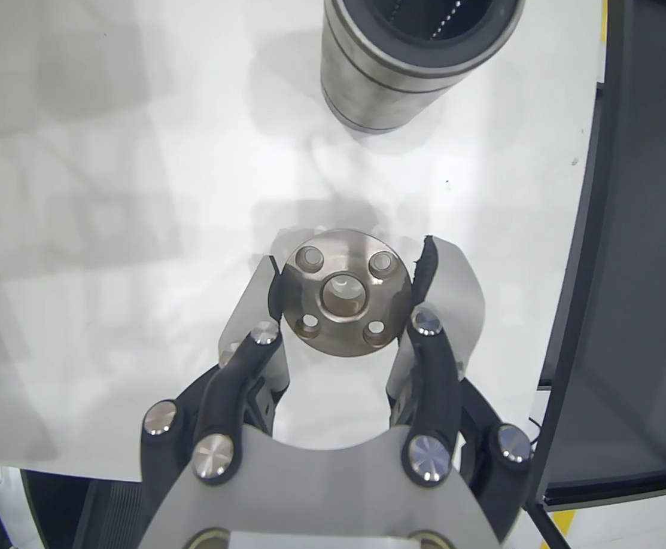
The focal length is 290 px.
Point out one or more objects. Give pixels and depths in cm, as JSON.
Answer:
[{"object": "black metal rack", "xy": [636, 193], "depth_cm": 34.4}, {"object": "round steel flange disc", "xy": [341, 294], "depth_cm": 10.9}]

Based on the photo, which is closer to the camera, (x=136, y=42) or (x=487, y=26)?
(x=487, y=26)

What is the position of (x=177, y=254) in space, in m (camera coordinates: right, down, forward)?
(-0.081, -0.010, 0.145)

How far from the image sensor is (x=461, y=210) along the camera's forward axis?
0.474ft

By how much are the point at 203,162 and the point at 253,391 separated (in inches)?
4.25

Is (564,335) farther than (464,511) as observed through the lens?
Yes

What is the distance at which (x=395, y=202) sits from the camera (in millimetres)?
142

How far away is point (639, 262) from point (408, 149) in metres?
0.453

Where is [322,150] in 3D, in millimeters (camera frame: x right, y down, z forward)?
(-6, -59, 134)

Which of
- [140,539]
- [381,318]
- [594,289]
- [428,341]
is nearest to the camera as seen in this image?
[428,341]

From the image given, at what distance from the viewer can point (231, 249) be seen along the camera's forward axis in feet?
0.476

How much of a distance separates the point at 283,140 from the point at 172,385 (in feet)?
0.488

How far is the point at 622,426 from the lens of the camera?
42.4cm

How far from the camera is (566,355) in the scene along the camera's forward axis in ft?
1.320

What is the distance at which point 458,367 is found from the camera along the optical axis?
8.8cm

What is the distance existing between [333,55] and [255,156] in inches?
2.51

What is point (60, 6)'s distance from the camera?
0.111 meters

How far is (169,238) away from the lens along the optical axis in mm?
142
